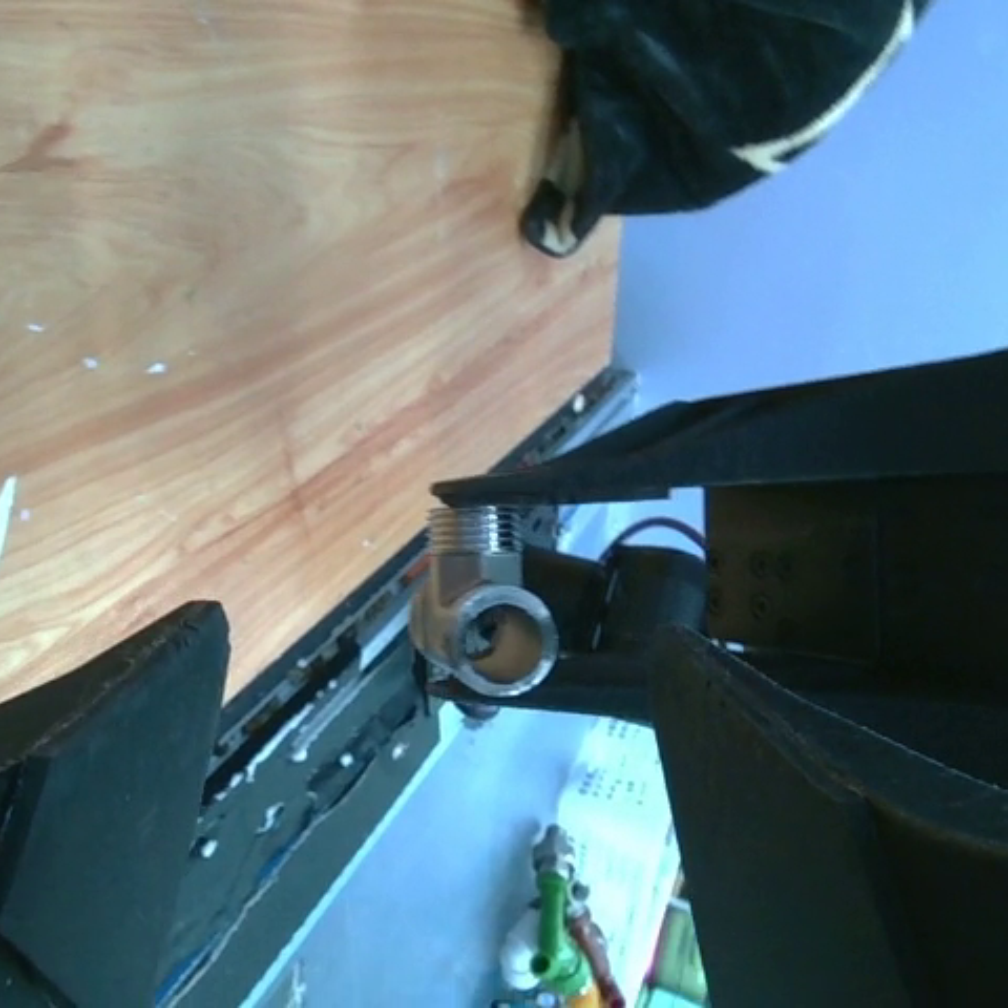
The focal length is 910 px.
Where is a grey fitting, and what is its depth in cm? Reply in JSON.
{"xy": [481, 624], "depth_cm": 17.0}
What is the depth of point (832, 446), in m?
0.165
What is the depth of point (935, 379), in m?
0.157
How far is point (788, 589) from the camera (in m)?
0.207
